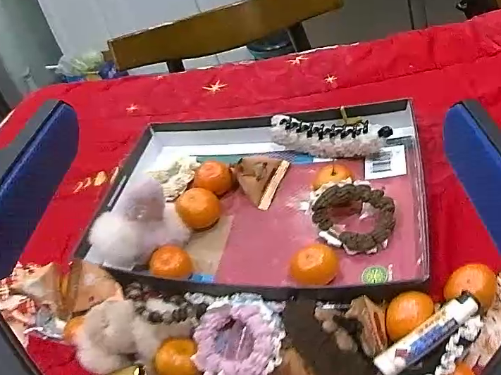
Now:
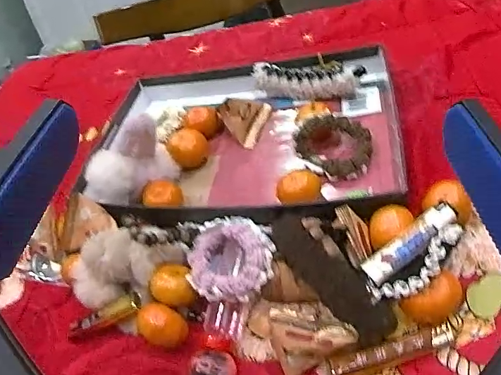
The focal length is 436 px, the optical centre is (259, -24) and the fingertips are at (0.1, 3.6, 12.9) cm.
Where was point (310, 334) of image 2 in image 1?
out of view
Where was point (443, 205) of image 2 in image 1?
[466, 296]
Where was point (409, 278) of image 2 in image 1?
out of view
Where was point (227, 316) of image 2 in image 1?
out of view
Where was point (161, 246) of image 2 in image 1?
[167, 324]
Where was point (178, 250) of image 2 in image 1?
[185, 326]
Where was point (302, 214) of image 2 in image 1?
[316, 298]
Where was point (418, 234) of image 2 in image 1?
[436, 328]
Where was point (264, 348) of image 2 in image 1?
out of view
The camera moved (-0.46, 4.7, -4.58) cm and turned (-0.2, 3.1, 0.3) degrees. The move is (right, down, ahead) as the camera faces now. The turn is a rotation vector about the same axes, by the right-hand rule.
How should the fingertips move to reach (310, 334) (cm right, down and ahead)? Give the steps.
Match in image 1: out of view, so can't triangulate
Depth by eye ≈ 19.7 cm
Right of the camera ≈ 3.1 cm
Down from the camera ≈ 21.9 cm
From the fingertips = (right, down, depth) - fingertips = (3.1, 21.9, 19.7) - (0.1, 3.6, 12.9) = (3.0, 18.3, 6.8) cm
Would closing now pinch that exact spot? no
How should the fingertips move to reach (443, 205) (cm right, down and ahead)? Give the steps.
Match in image 1: (466, 296)
Lens distortion: too large to triangulate
Depth by eye ≈ 25.7 cm
Right of the camera ≈ 13.0 cm
Down from the camera ≈ 16.2 cm
From the fingertips = (right, down, depth) - fingertips = (13.0, 16.2, 25.7) - (0.1, 3.6, 12.9) = (12.9, 12.6, 12.8) cm
Would closing now pinch that exact spot? no
